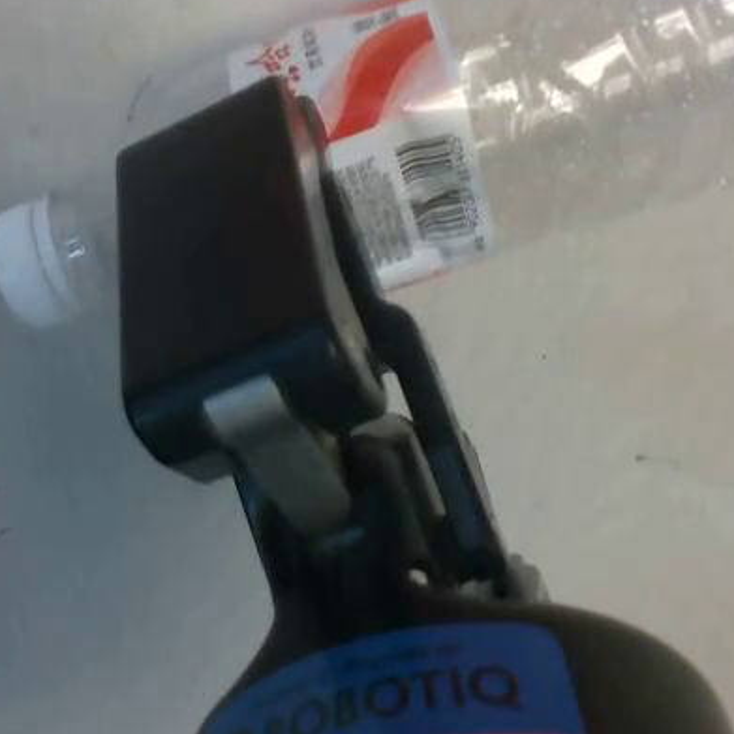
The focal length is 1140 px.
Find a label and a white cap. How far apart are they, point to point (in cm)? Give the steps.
Label: pixel (378, 70), depth ≈ 24.7 cm
White cap: pixel (40, 295), depth ≈ 28.8 cm
Offset in the image plane ≈ 9.0 cm
Depth offset = 28.8 - 24.7 = 4.1 cm
Straight-line distance = sqrt(offset in the image plane^2 + depth offset^2) = sqrt(9.0^2 + 4.1^2) = 9.9 cm
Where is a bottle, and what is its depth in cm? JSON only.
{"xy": [504, 119], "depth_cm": 24.5}
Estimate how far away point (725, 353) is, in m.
0.36
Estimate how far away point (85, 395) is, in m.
0.36
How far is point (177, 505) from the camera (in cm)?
39.5
